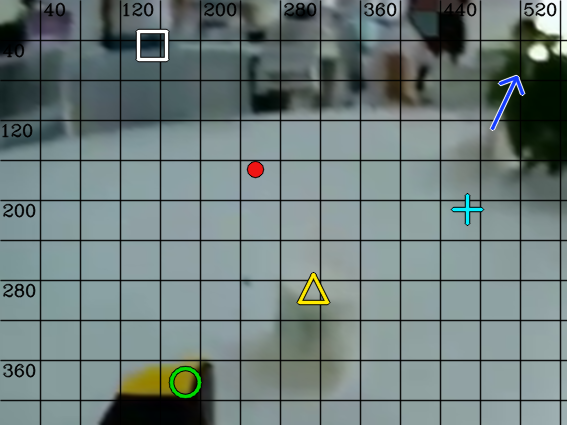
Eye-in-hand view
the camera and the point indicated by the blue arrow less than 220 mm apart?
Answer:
nope
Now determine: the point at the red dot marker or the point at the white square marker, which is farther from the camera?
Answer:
the point at the white square marker
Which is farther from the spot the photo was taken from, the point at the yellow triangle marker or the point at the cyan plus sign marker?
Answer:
the point at the cyan plus sign marker
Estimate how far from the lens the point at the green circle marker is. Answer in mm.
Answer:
roughly 103 mm
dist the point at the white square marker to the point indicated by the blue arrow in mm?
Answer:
roughly 1958 mm
